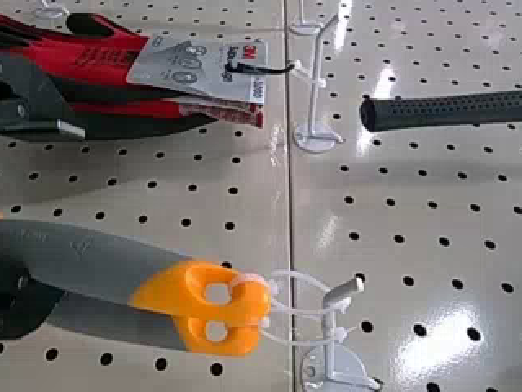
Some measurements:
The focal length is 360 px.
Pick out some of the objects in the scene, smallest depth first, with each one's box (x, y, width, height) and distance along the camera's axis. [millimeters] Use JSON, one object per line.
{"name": "white metal hook", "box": [294, 13, 50, 141], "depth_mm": 277}
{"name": "white metal hook", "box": [290, 0, 33, 36], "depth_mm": 385}

